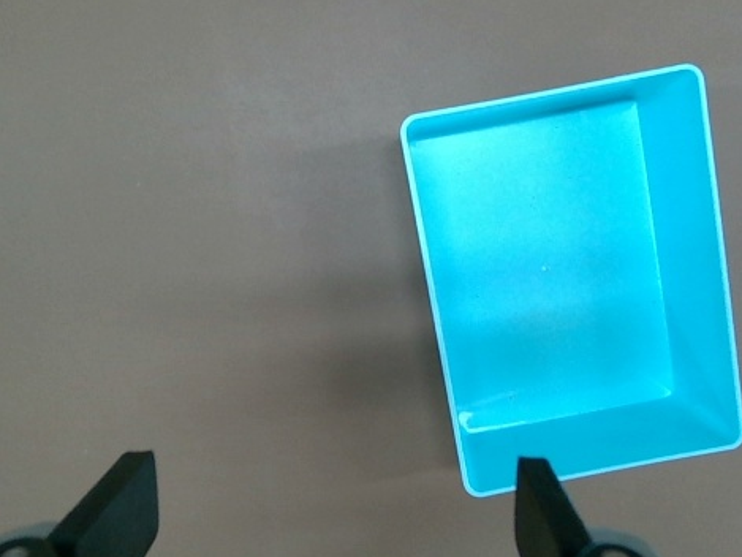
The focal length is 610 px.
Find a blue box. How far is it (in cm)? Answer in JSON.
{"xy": [565, 203], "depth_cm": 58.4}
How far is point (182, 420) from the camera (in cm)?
60.4
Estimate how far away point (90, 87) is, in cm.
56.8
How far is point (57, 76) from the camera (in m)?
0.566
